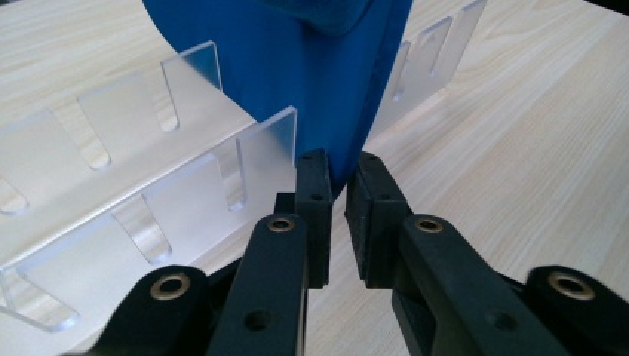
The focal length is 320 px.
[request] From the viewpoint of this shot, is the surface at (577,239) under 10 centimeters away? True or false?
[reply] False.
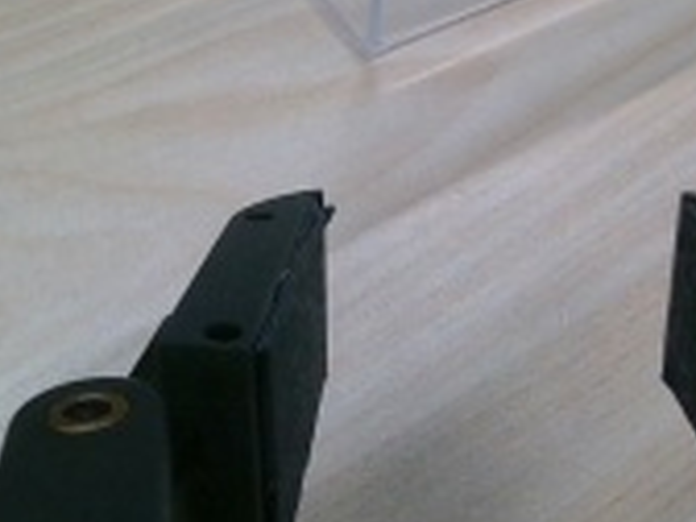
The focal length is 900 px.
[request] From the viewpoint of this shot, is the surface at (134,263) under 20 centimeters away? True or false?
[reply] True.
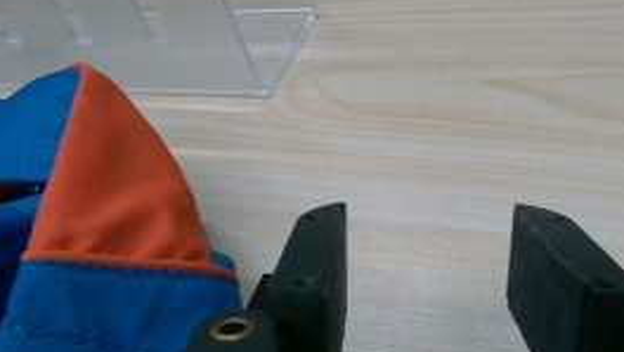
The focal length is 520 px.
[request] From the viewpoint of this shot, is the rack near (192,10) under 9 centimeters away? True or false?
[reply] False.
